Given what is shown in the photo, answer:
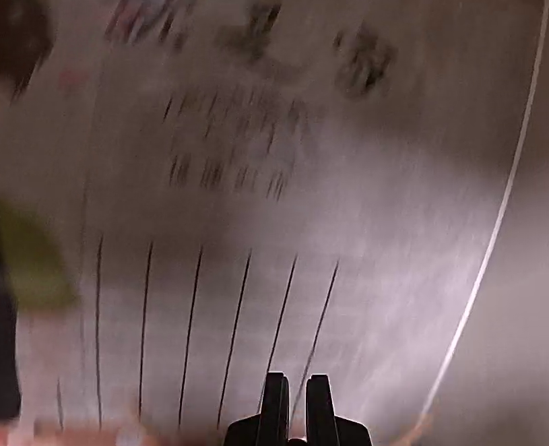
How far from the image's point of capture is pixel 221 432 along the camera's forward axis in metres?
0.390

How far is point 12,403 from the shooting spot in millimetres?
315

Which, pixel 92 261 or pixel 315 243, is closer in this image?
pixel 92 261

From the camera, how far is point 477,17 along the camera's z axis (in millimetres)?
327

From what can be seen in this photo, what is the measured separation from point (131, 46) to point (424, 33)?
0.239 metres

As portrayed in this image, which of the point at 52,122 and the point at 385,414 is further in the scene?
the point at 385,414

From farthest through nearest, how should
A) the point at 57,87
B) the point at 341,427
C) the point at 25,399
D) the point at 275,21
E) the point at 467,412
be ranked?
1. the point at 467,412
2. the point at 25,399
3. the point at 275,21
4. the point at 57,87
5. the point at 341,427

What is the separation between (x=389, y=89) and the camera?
327 millimetres

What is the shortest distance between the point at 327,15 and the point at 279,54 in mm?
51

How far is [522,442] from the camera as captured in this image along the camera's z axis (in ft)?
1.035

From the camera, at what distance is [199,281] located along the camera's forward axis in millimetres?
334

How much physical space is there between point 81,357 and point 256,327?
0.530 ft

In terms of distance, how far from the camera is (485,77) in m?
0.348

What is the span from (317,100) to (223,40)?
0.087 meters

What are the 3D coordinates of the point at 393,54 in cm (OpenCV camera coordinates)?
(9.6, -14.3, 31.9)

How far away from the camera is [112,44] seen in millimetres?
260

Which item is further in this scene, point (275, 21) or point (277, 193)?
point (277, 193)

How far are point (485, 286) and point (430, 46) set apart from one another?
0.856 ft

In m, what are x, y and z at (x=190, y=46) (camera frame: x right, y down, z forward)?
(-0.060, -0.129, 0.277)

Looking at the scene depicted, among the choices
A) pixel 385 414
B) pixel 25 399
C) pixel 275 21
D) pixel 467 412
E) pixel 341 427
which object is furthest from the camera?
pixel 385 414

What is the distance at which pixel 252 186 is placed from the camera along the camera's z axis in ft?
1.059

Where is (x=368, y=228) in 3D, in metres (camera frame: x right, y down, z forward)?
(0.084, 0.004, 0.363)

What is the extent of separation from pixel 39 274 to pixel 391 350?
13.90 inches
